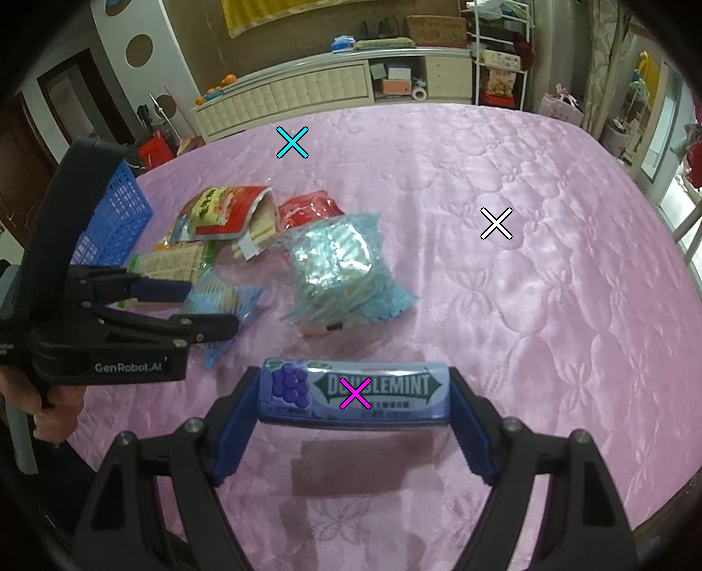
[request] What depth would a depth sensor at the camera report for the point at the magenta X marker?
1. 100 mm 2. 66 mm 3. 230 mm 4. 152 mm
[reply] 1.
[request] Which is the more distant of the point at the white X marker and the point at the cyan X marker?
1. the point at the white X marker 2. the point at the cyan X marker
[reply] 2.
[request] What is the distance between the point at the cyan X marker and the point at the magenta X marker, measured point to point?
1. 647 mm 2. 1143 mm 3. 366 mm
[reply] 3.
